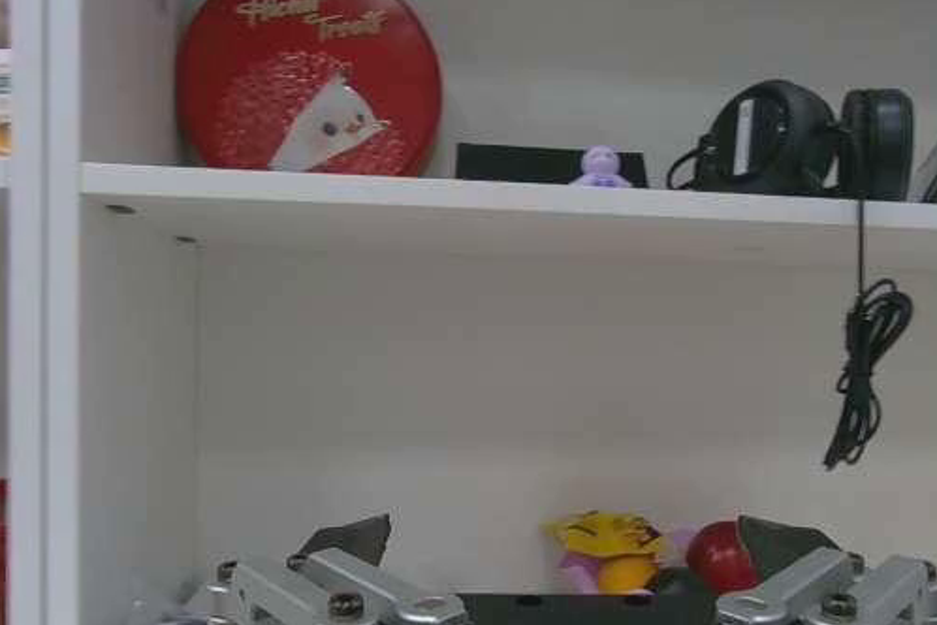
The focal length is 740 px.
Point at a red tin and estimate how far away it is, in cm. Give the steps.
Location: (307, 68)
Endpoints: (178, 58), (439, 71)
Size in pixels = sqrt((439 - 178)^2 + (71 - 58)^2) = 261 px
Actual size: about 21.4 cm
Distance = focal length * actual size / size in pixels = 740 * 21.4 / 261 = 60.7 cm
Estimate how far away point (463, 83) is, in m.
0.707
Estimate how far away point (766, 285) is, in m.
0.757
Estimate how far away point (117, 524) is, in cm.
50.3
